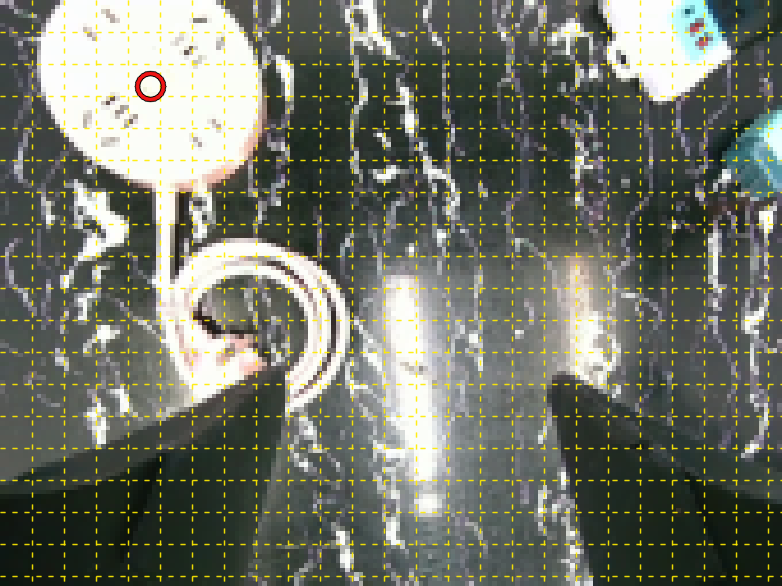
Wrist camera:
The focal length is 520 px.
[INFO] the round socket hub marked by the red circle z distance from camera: 25 centimetres
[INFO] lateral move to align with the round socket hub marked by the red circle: left 13 centimetres
